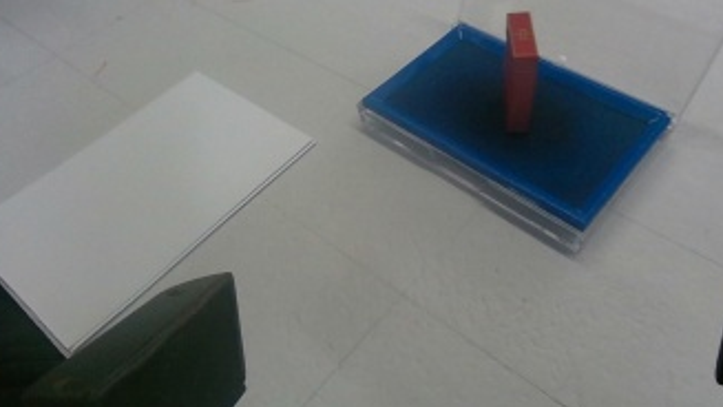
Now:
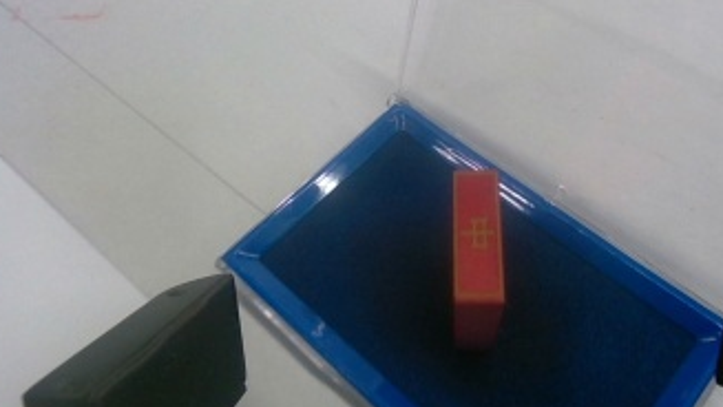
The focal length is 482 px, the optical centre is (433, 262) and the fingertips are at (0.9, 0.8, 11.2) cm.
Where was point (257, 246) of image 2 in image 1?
[382, 95]
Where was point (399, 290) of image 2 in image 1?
[469, 110]
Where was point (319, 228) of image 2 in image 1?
[418, 85]
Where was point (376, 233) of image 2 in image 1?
[453, 86]
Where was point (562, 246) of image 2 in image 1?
[563, 86]
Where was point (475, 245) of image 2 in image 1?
[521, 38]
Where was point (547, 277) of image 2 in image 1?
[556, 101]
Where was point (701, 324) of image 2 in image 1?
[648, 114]
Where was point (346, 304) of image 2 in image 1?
[438, 118]
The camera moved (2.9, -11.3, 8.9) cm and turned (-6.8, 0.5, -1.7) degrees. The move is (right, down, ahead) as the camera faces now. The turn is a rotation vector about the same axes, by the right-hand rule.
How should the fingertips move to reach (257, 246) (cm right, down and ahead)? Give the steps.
Match in image 1: (382, 95)
Lens distortion: small
With the camera's turn undone = (382, 95) rotated by (6.8, -0.5, 1.7) degrees = (381, 26)
Parallax in y = 26 − 246 = -220 px
Pixels from centre = 26 − 262 = -236 px
Depth = (focal length × move down − pixels from centre × move ahead) / parallax = (482 × (-11.3) − (-236) × 8.9) / (-220) = (-5446.6 − (-2100.4)) / (-220) = -3346.2 / (-220) = 15.2 cm
Right of the camera = (x − centre x) × depth / focal length = (257 − 433) × 15.2 / 482 = -5.6 cm
Down from the camera = (y − centre y) × depth / focal length = (246 − 262) × 15.2 / 482 = -0.5 cm
From the fingertips = (right, down, depth) − fingertips = (-5.6, -0.5, 15.2) − (0.9, 0.8, 11.2) = (-6.5, -1.3, 4.0) cm
Between the fingers? no
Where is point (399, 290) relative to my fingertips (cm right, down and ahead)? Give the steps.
Match in image 1: (469, 110)
Lens distortion: small
With the camera's turn undone = (469, 110) rotated by (6.8, -0.5, 1.7) degrees = (472, 46)
Parallax in y = 46 − 290 = -244 px
Pixels from centre = 46 − 262 = -216 px
Depth = (focal length × move down − pixels from centre × move ahead) / parallax = (482 × (-11.3) − (-216) × 8.9) / (-244) = (-5446.6 − (-1922.4)) / (-244) = -3524.2 / (-244) = 14.4 cm
Right of the camera = (x − centre x) × depth / focal length = (399 − 433) × 14.4 / 482 = -1.0 cm
Down from the camera = (y − centre y) × depth / focal length = (290 − 262) × 14.4 / 482 = 0.8 cm
From the fingertips = (right, down, depth) − fingertips = (-1.0, 0.8, 14.4) − (0.9, 0.8, 11.2) = (-1.9, 0.0, 3.2) cm
Between the fingers? no
